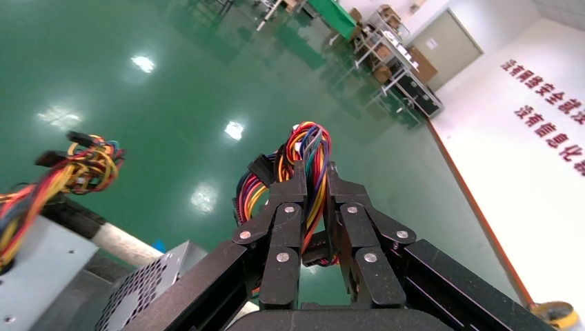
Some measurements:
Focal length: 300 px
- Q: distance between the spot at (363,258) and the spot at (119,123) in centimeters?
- Roughly 176.6 cm
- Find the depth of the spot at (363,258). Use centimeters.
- Roughly 8.7 cm
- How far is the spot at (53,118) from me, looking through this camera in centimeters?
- Roughly 133.9 cm
